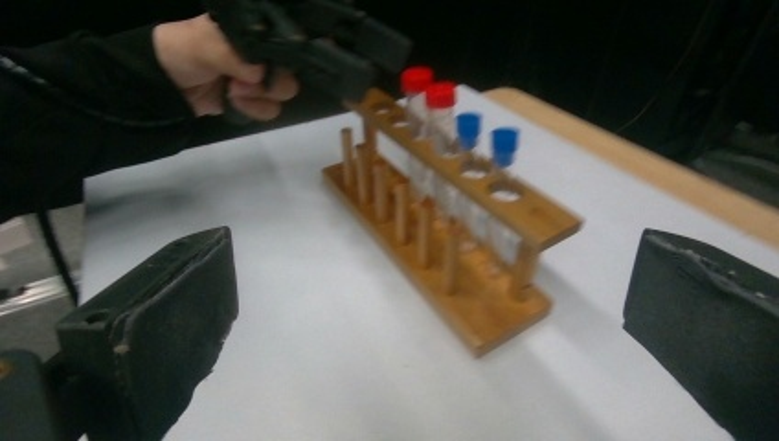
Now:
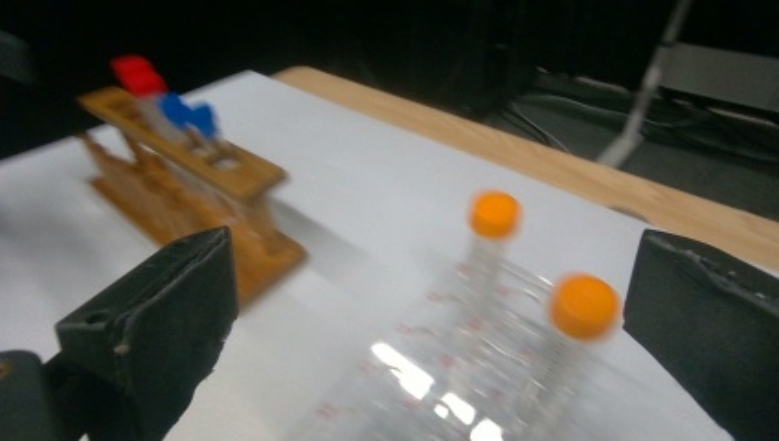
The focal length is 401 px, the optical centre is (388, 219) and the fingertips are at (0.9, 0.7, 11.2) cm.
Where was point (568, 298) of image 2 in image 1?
out of view
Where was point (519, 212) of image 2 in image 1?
out of view
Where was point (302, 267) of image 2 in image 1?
[544, 321]
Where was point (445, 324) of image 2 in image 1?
out of view
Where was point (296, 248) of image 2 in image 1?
[543, 300]
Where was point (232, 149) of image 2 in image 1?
[518, 181]
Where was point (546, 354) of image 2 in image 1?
out of view
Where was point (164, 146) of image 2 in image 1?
[434, 160]
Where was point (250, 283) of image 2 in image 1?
[493, 327]
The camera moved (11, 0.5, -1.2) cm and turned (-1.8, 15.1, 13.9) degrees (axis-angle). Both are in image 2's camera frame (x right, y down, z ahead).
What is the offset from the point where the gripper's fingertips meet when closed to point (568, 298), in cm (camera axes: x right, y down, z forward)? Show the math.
Match in image 1: out of view, so can't triangulate
Depth by eye ≈ 13.3 cm
Right of the camera = (x - centre x) × depth / focal length = (568 - 388) × 13.3 / 401 = 6.0 cm
Down from the camera = (y - centre y) × depth / focal length = (298 - 219) × 13.3 / 401 = 2.6 cm
From the fingertips = (right, down, depth) - fingertips = (6.0, 2.6, 13.3) - (0.9, 0.7, 11.2) = (5.1, 1.9, 2.1) cm
Is that point where the fingertips would close? no
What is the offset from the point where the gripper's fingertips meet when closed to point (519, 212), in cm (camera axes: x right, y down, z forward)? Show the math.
Match in image 1: out of view, so can't triangulate
Depth by eye ≈ 16.9 cm
Right of the camera = (x - centre x) × depth / focal length = (519 - 388) × 16.9 / 401 = 5.5 cm
Down from the camera = (y - centre y) × depth / focal length = (212 - 219) × 16.9 / 401 = -0.3 cm
From the fingertips = (right, down, depth) - fingertips = (5.5, -0.3, 16.9) - (0.9, 0.7, 11.2) = (4.6, -1.0, 5.7) cm
Is that point where the fingertips would close? no
